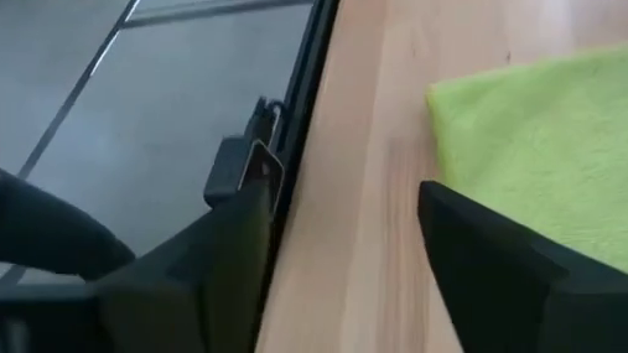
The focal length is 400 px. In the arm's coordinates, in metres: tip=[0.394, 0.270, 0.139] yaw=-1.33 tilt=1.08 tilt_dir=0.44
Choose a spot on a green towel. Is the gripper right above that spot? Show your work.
Green towel: pixel (586, 143)
Going straight down, the gripper lands at: (426, 330)
Gap right in the picture ≈ 0.118 m
Gap up in the picture ≈ 0.101 m
Picture right, in the arm's axes = (cos(yaw), sin(yaw)) = (cos(-1.33), sin(-1.33)) = (0.238, -0.971)
Picture up, in the arm's axes = (-sin(yaw), cos(yaw)) = (0.971, 0.238)
Move = gap right × picture right + gap up × picture up = 0.118 × (0.238, -0.971) + 0.101 × (0.971, 0.238) = (0.126, -0.091) m
Goal = tip + move = (0.394, 0.270) + (0.126, -0.091) = (0.520, 0.179) m
Distance to move = √(0.126² + (-0.091)²) = 0.155 m
Lined up (within 0.02 m)? 0.155 ≥ 0.02, so no
